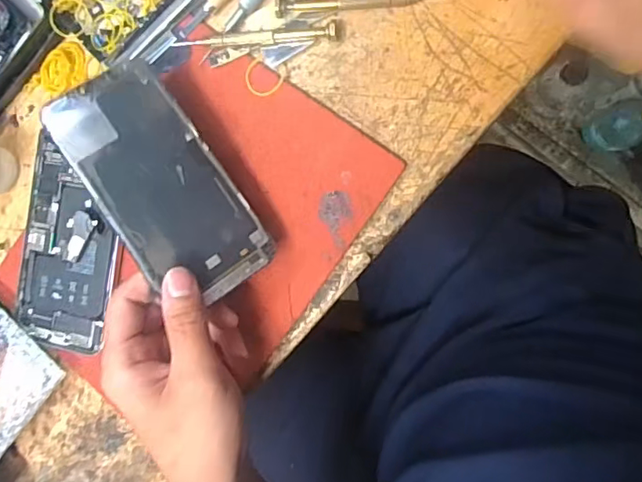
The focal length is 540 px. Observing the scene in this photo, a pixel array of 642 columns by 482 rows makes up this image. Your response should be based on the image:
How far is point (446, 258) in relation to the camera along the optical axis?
1.649 feet

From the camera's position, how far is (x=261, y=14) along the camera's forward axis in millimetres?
354

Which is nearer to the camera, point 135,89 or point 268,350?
point 135,89

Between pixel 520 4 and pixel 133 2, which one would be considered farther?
pixel 133 2

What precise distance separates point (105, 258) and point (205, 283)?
0.315ft

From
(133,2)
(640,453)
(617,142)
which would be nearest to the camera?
(640,453)

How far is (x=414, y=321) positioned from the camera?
19.99 inches

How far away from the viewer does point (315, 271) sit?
35.6 centimetres

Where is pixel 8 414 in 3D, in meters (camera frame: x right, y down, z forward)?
(-0.216, 0.117, 0.377)

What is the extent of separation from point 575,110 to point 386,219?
2.123ft

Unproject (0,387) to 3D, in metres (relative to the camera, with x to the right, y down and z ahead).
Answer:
(-0.224, 0.100, 0.379)

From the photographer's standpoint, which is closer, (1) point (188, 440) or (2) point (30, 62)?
(1) point (188, 440)

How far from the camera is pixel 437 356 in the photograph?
1.562 feet

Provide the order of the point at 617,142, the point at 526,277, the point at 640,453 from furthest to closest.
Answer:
the point at 617,142 > the point at 526,277 > the point at 640,453

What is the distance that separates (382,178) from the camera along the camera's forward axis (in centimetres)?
34.8

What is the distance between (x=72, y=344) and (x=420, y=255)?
308mm

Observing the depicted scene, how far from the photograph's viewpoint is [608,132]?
2.536ft

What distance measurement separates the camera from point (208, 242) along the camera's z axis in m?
0.332

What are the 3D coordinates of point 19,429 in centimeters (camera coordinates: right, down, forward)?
(-20.9, 12.7, 38.0)

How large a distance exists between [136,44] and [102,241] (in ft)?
0.460

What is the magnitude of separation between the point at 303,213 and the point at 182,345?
11.1cm

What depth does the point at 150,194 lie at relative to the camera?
0.325 meters

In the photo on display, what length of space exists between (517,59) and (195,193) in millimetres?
214
